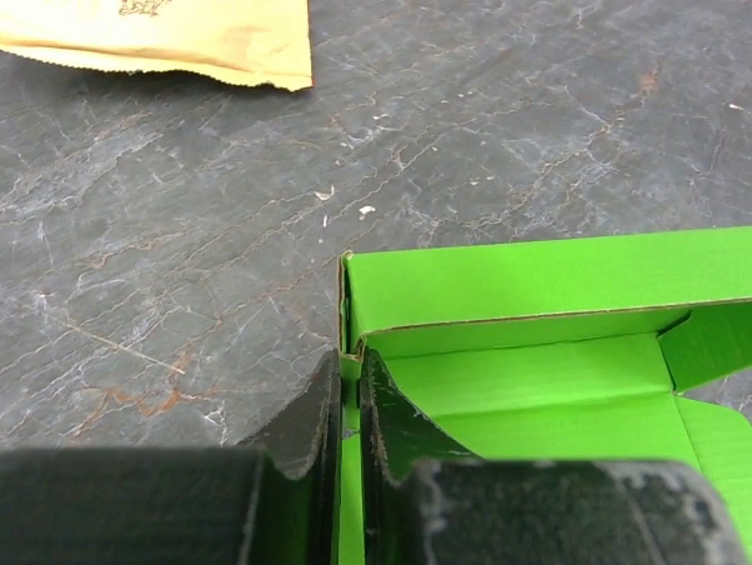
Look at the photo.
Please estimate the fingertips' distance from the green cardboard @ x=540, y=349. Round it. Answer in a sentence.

The Euclidean distance from the gripper fingertips to the green cardboard is 8 centimetres.

